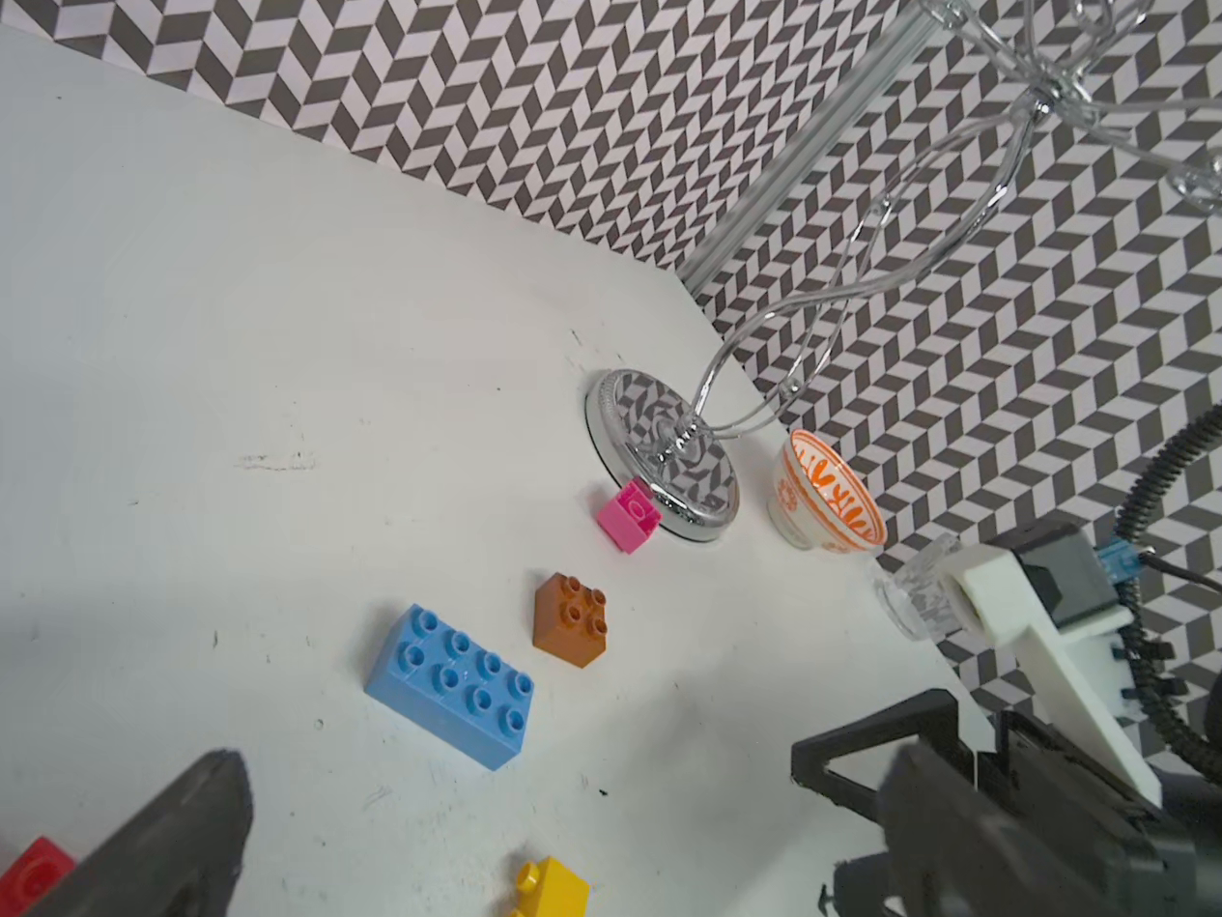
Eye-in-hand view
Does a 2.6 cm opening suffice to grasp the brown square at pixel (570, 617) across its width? no
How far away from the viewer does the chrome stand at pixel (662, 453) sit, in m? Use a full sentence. The chrome stand at pixel (662, 453) is at a depth of 0.486 m.
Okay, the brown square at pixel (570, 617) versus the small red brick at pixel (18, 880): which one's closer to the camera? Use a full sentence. Of the brown square at pixel (570, 617) and the small red brick at pixel (18, 880), the one in front from the camera's view is the small red brick.
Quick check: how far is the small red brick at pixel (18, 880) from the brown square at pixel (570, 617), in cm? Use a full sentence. Measured point to point, the small red brick at pixel (18, 880) and the brown square at pixel (570, 617) are 22.0 cm apart.
